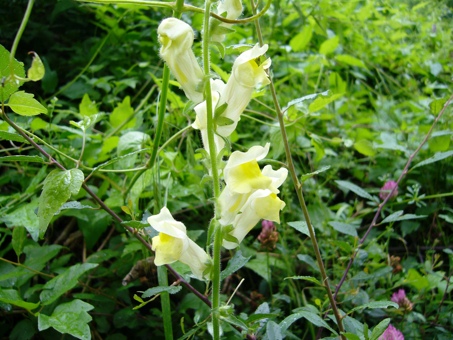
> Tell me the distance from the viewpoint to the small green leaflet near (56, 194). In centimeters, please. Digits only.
21.3
